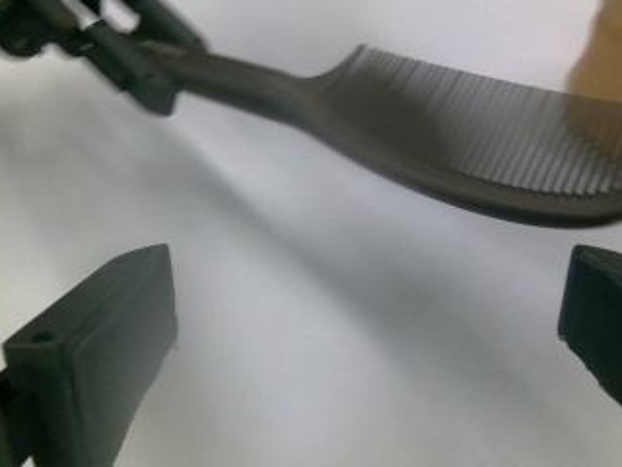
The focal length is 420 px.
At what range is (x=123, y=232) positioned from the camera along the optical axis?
0.240m

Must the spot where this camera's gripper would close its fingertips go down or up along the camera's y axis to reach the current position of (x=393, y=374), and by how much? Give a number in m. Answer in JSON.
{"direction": "down", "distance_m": 0.052}

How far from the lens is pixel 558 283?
0.593ft

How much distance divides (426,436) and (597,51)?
0.605 ft

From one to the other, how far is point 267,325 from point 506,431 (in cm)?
10.7

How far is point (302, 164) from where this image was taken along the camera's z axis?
0.244 metres

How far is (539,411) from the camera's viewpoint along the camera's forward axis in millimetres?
157

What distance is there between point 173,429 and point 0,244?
0.164 m

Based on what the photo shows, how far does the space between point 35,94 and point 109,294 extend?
0.337 metres

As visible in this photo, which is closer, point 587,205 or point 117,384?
point 117,384

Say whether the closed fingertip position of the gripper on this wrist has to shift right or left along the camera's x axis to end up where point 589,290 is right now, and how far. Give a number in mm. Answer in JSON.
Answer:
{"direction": "right", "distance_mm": 43}

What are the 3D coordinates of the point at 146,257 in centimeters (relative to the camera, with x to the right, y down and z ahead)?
(-3.2, 0.5, 8.3)

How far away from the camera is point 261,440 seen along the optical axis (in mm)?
171

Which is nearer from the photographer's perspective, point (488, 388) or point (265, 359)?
point (488, 388)

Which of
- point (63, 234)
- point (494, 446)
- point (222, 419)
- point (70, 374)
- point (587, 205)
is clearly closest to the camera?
point (70, 374)

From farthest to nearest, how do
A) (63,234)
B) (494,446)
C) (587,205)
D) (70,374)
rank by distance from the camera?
(63,234) → (494,446) → (587,205) → (70,374)

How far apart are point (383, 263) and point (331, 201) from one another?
4.7cm

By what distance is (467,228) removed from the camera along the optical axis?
0.203m

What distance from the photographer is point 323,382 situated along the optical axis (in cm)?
17.8

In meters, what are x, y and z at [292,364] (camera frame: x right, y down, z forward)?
(-0.008, 0.057, 0.185)

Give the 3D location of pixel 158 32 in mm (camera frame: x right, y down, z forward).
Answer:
(-66, -88, 186)

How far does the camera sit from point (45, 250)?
0.245 metres

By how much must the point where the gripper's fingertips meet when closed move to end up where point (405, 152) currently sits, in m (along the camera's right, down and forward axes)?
(0.017, -0.032, 0.023)

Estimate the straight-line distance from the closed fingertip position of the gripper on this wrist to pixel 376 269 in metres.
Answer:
0.092

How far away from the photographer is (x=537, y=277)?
18.4 centimetres

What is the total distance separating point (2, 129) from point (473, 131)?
1.090 feet

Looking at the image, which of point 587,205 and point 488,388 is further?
point 488,388
